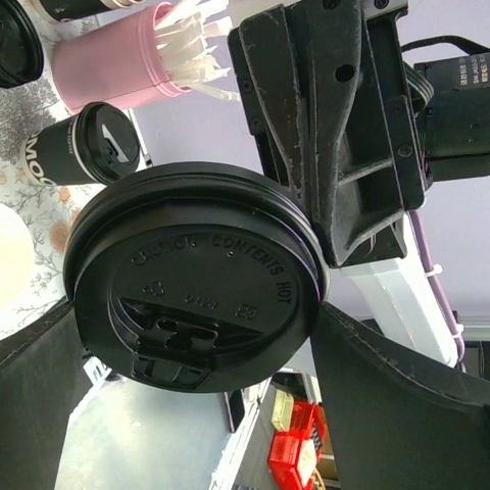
How much farther forward along the gripper's pointing direction is the black lid at pixel (106, 135) than the fingertips? Answer in cm. Answer in JSON.
Answer: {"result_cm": 30.7}
Measure the sideways offset of the black lid at pixel (106, 135) from the jaws. Answer in cm. Answer in JSON. Count left as positive.
Answer: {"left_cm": 10.3}
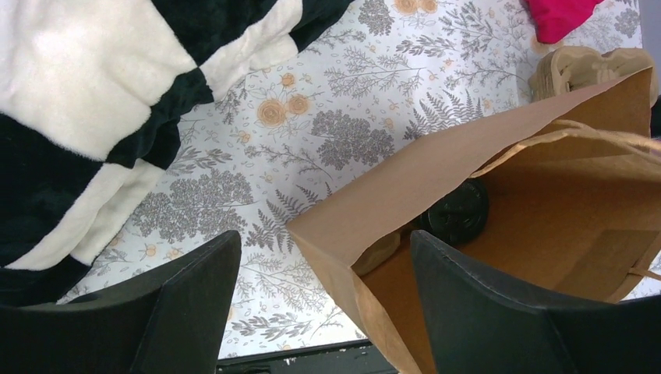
How much farther forward along the gripper's pointing direction is the bag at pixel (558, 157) than the fingertips? Answer in cm. Answer in JSON.
Answer: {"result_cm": 15.0}
Measure the sideways offset of the bag from the jaws. Answer in cm. Answer in JSON. Count left as positive.
Answer: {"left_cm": -22.1}
